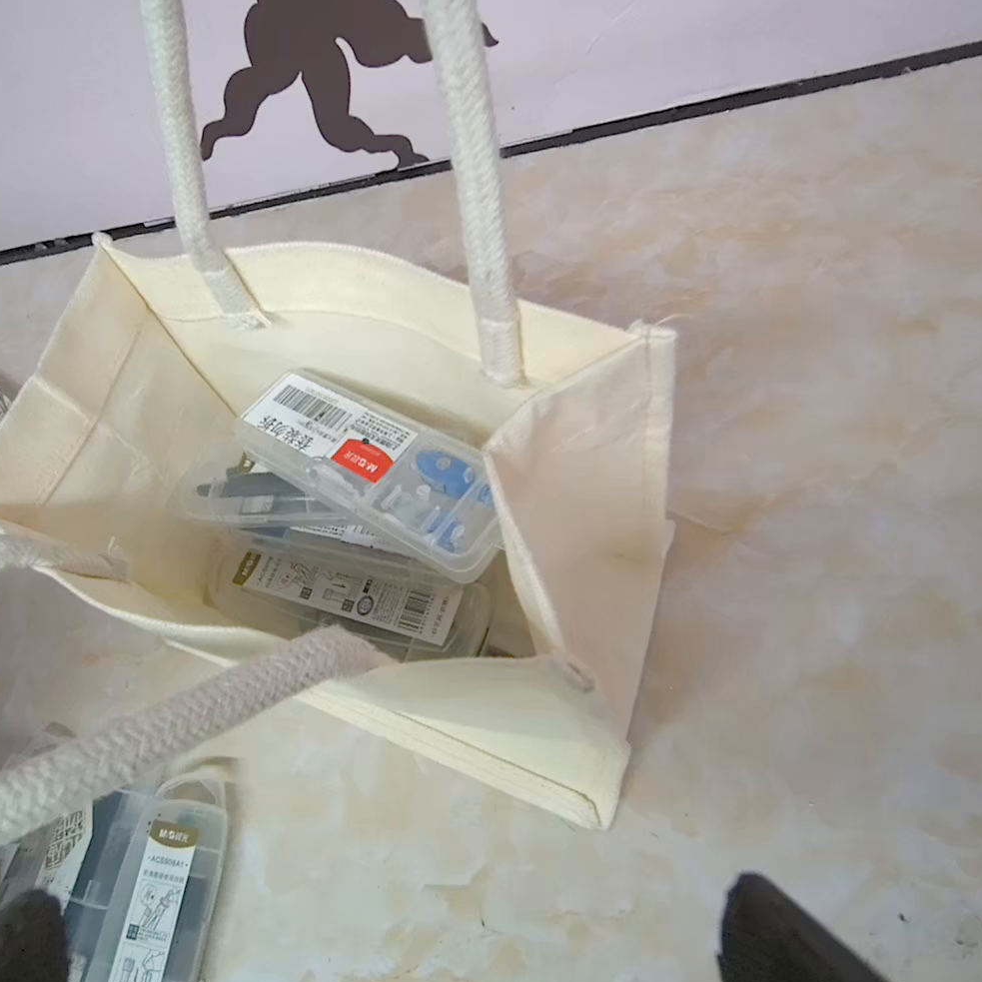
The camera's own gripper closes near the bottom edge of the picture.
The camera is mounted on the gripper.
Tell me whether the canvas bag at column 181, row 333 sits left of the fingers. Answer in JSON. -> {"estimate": true}
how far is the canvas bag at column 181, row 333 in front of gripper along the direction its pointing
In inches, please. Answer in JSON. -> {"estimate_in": 9.3}
